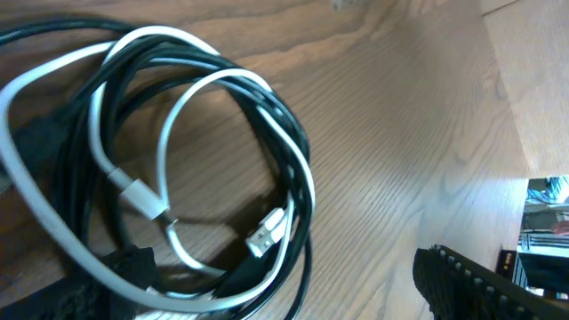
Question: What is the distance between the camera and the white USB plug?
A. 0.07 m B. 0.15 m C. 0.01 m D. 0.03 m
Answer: B. 0.15 m

